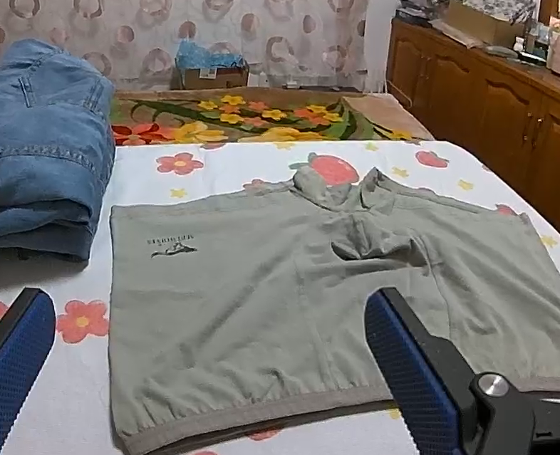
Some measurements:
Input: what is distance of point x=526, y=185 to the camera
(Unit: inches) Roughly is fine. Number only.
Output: 60
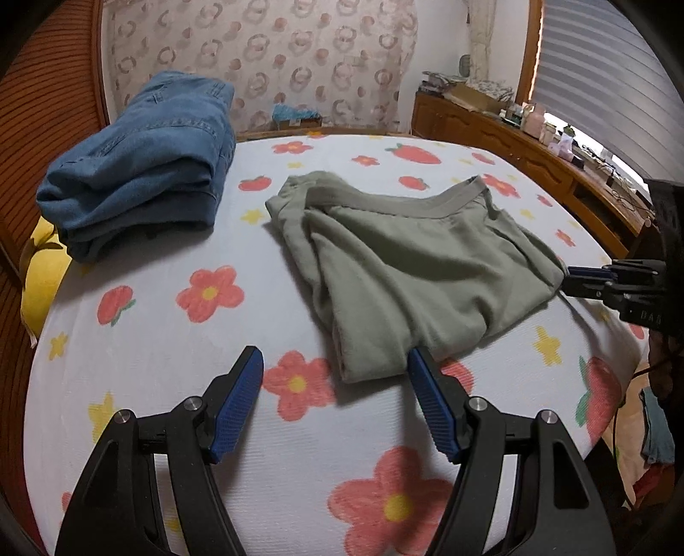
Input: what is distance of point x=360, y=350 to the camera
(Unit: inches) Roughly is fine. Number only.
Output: 4
